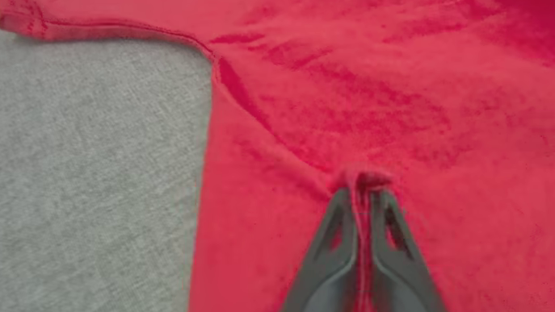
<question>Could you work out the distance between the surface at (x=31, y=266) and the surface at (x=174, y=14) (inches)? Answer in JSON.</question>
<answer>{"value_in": 4.2}</answer>
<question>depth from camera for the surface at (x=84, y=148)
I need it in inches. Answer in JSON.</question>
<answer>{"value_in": 5.5}</answer>
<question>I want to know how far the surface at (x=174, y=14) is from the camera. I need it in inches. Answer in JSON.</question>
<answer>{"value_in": 6.8}</answer>
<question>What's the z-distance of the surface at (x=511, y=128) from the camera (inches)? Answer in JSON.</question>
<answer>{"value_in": 4.5}</answer>
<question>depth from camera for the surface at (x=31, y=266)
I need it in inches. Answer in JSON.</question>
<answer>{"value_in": 4.5}</answer>
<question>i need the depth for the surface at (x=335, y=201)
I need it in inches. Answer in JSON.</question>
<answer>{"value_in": 3.8}</answer>
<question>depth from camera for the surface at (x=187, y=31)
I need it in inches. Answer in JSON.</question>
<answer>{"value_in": 6.3}</answer>
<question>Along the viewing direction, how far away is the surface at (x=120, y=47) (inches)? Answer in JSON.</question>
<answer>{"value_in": 6.8}</answer>
